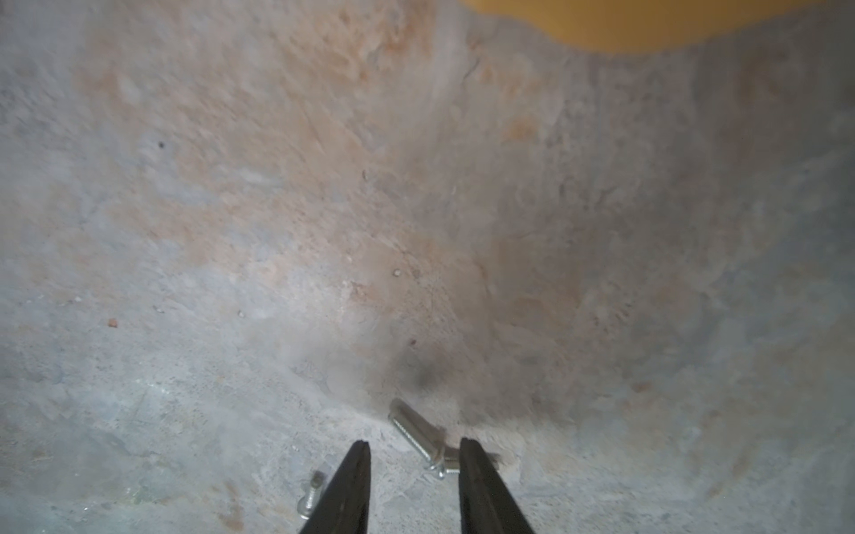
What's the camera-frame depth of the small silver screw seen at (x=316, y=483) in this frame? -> 123 millimeters.
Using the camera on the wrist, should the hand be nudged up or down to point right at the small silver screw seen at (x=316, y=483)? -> Down.
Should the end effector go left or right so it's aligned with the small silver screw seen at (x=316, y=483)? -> Left.
